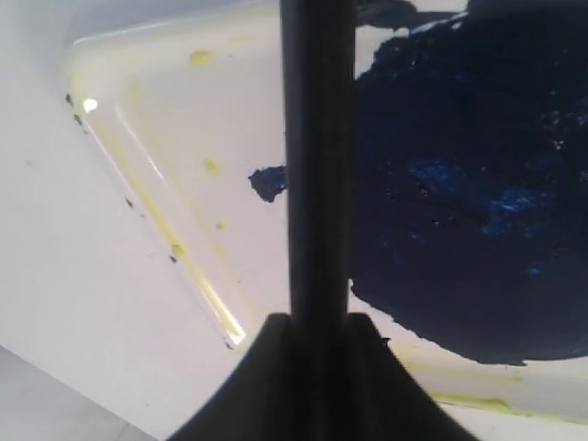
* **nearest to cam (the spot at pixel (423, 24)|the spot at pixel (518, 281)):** spot at pixel (423, 24)
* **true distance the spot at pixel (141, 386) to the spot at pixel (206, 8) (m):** 0.322
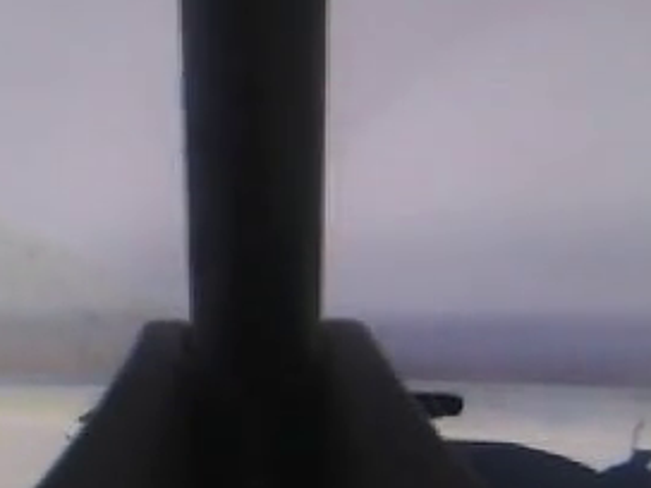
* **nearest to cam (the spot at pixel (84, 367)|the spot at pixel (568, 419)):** spot at pixel (568, 419)
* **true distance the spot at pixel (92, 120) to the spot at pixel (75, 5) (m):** 0.018
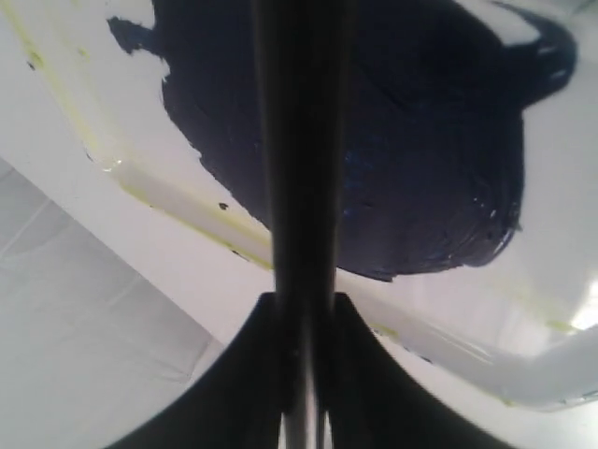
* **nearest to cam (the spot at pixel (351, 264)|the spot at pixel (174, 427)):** spot at pixel (174, 427)
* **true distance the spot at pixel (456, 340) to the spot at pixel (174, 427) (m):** 0.176
